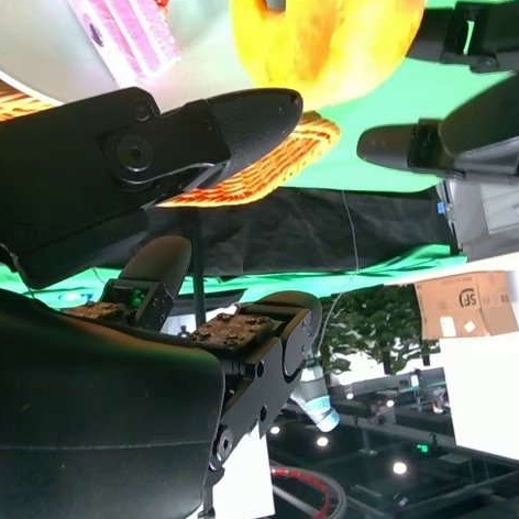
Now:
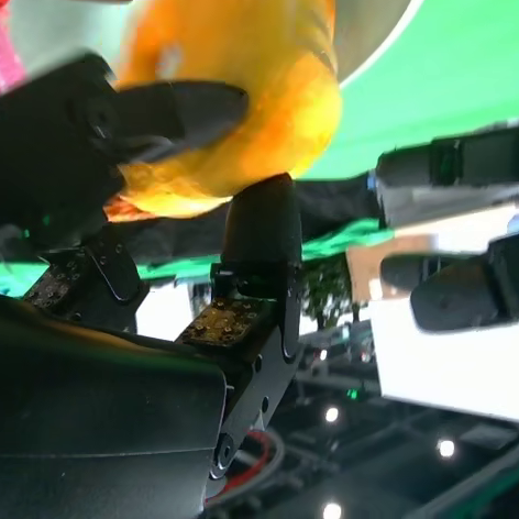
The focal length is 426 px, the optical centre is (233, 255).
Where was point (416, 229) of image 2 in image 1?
[492, 264]
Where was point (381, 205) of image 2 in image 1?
[452, 230]
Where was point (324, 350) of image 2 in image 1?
[392, 398]
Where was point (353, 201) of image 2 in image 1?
[423, 225]
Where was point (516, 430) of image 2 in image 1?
out of view
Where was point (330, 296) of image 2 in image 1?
[398, 338]
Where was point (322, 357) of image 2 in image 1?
[389, 405]
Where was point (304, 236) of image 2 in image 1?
[371, 258]
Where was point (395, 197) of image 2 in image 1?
[469, 228]
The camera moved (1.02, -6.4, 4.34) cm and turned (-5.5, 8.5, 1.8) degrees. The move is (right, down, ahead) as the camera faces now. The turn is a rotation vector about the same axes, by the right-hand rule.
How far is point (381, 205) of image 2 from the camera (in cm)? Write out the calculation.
In image 1: (452, 230)
Lens distortion: small
With the camera's turn undone = (452, 230) rotated by (5.5, -8.5, -1.8) degrees = (378, 186)
Parallax in y = 186 - 205 = -19 px
Pixels from centre = 186 - 255 = -69 px
Depth = (focal length · move down - pixels from centre · move ahead) / parallax = (426 · (-6.4) - (-69) · 4.34) / (-19) = (-2726.4 - (-299.46)) / (-19) = -2426.94 / (-19) = 127.7 cm
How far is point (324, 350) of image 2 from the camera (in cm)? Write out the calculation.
In image 1: (392, 398)
Lens distortion: small
With the camera's turn undone = (392, 398) rotated by (5.5, -8.5, -1.8) degrees = (324, 345)
Parallax in y = 345 - 350 = -5 px, too small to triangulate
Depth ≈ 697.9 cm
